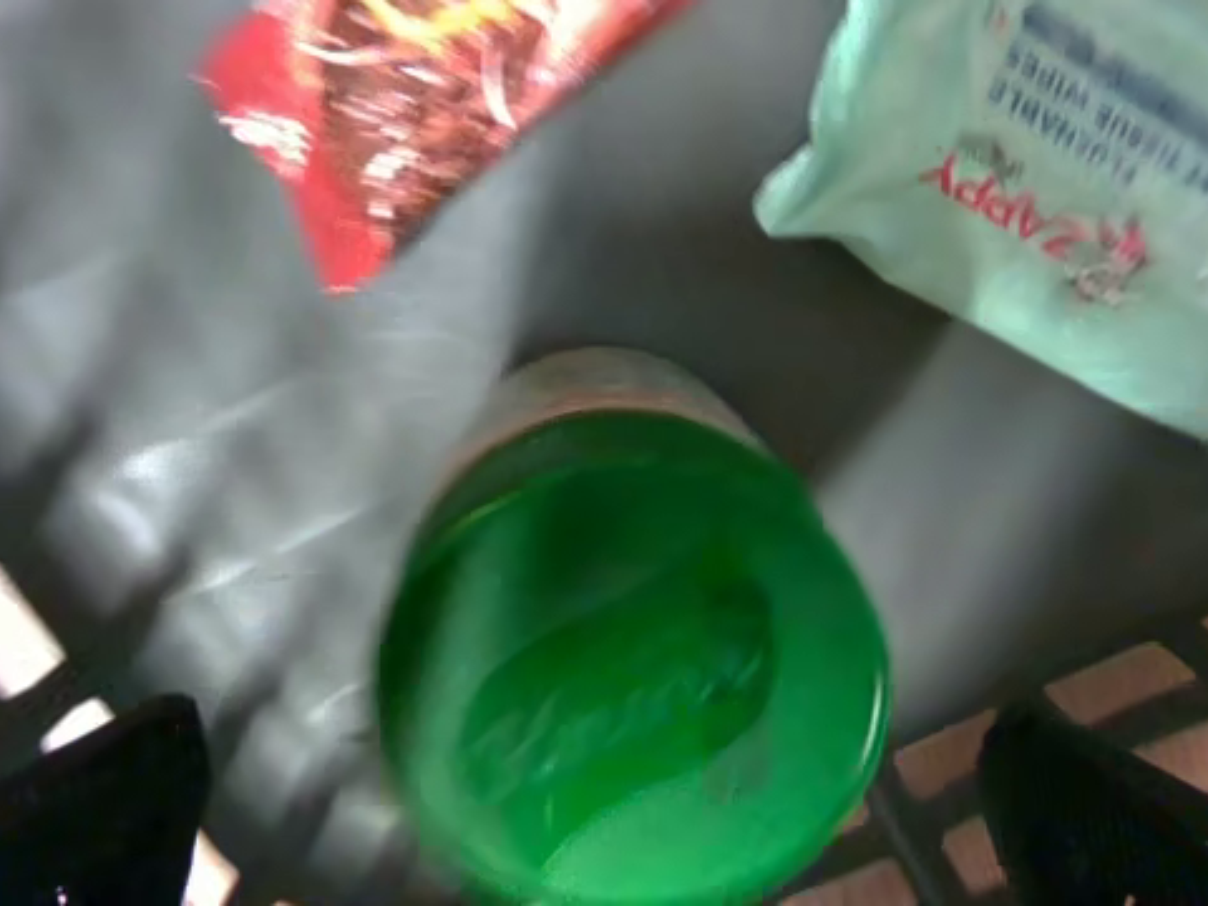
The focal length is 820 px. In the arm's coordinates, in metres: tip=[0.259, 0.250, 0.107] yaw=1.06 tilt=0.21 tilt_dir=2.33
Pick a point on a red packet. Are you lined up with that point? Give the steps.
Red packet: at (403, 99)
Where the gripper would land: (576, 710)
Error right in the image ~ -0.027 m
Error up in the image ~ 0.080 m
Image right, in the arm's axes = (cos(yaw), sin(yaw)) = (cos(1.06), sin(1.06)) = (0.489, 0.872)
Image up, in the arm's axes = (-sin(yaw), cos(yaw)) = (-0.872, 0.489)
Move = error right * image right + error up * image up = -0.027 * (0.489, 0.872) + 0.080 * (-0.872, 0.489) = (-0.083, 0.016) m
Target = tip + move = (0.259, 0.250) + (-0.083, 0.016) = (0.176, 0.266) m
Length of the move = sqrt((-0.083)**2 + 0.016**2) = 0.085 m
Lined up (within 0.02 m)? 0.085 >= 0.02, so no
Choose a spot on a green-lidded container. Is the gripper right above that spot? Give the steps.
Green-lidded container: at (632, 658)
Where the gripper would land: (576, 710)
Error right in the image ~ 0.007 m
Error up in the image ~ 0.008 m
Image right, in the arm's axes = (cos(yaw), sin(yaw)) = (cos(1.06), sin(1.06)) = (0.489, 0.872)
Image up, in the arm's axes = (-sin(yaw), cos(yaw)) = (-0.872, 0.489)
Move = error right * image right + error up * image up = 0.007 * (0.489, 0.872) + 0.008 * (-0.872, 0.489) = (-0.004, 0.010) m
Target = tip + move = (0.259, 0.250) + (-0.004, 0.010) = (0.255, 0.260) m
Length of the move = sqrt((-0.004)**2 + 0.010**2) = 0.011 m
Lined up (within 0.02 m)? 0.011 < 0.02, so yes
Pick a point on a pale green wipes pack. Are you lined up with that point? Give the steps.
Pale green wipes pack: at (1111, 230)
Where the gripper would land: (576, 710)
Error right in the image ~ 0.100 m
Error up in the image ~ 0.059 m
Image right, in the arm's axes = (cos(yaw), sin(yaw)) = (cos(1.06), sin(1.06)) = (0.489, 0.872)
Image up, in the arm's axes = (-sin(yaw), cos(yaw)) = (-0.872, 0.489)
Move = error right * image right + error up * image up = 0.100 * (0.489, 0.872) + 0.059 * (-0.872, 0.489) = (-0.003, 0.116) m
Target = tip + move = (0.259, 0.250) + (-0.003, 0.116) = (0.256, 0.366) m
Length of the move = sqrt((-0.003)**2 + 0.116**2) = 0.116 m
Lined up (within 0.02 m)? 0.116 >= 0.02, so no
